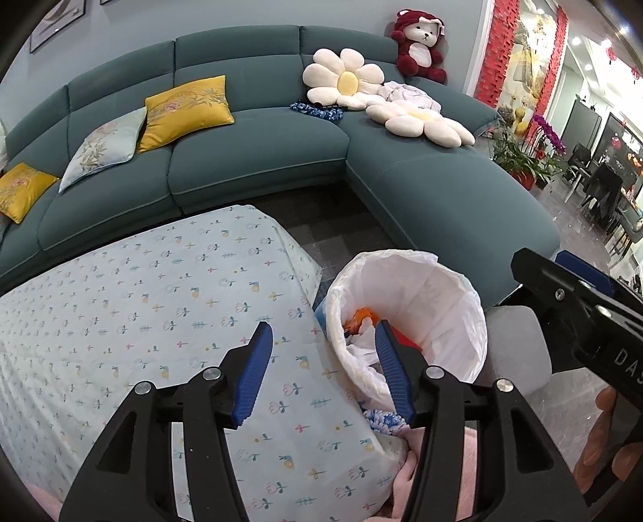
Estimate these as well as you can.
Estimate the distance between the camera and point (424, 135). Round it.
It's about 86 cm away.

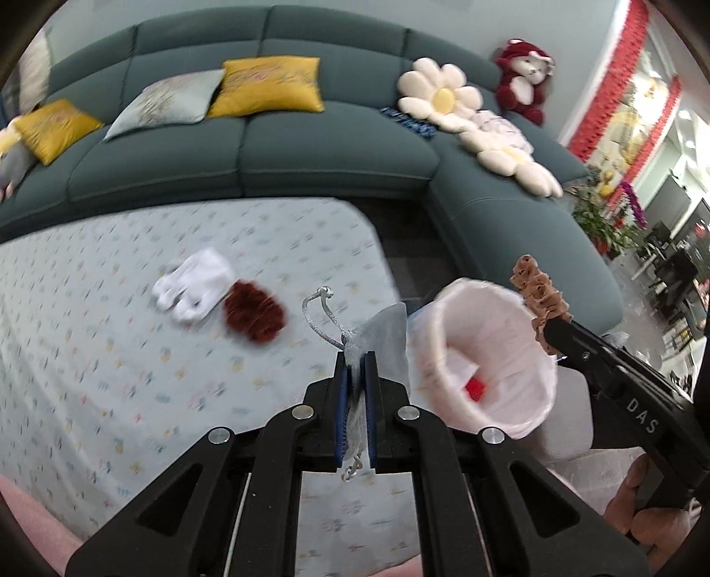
Estimate the distance between the camera and point (212, 424). Round it.
It's about 24 cm away.

